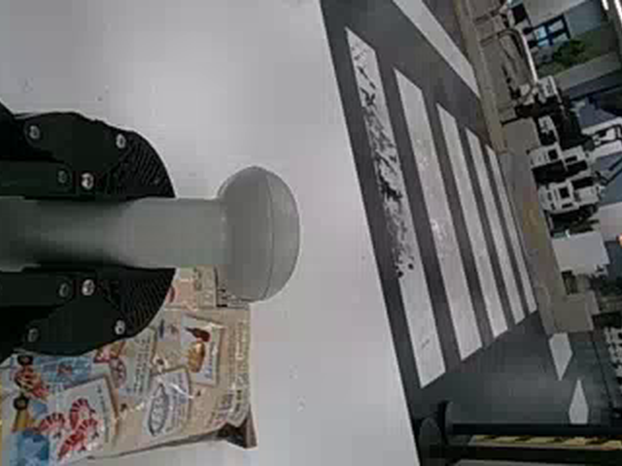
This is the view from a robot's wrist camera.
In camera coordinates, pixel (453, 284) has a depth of 316.5 cm.
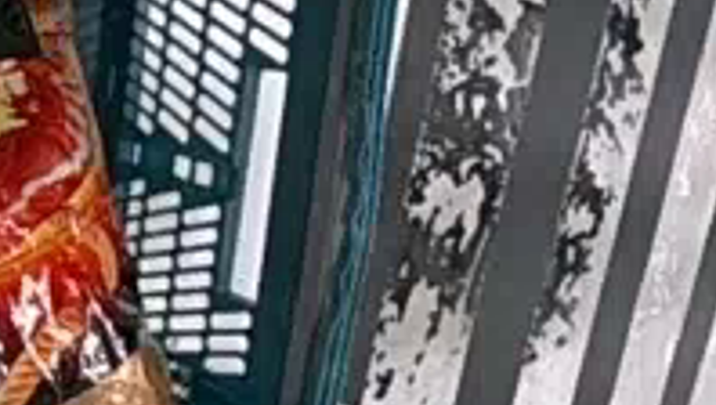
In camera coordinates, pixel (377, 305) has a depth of 177.4 cm.
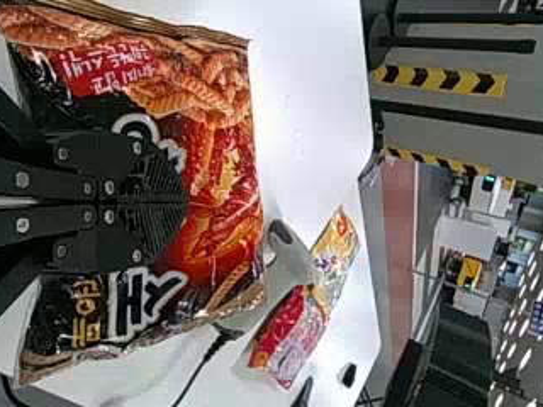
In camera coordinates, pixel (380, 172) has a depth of 297.9 cm.
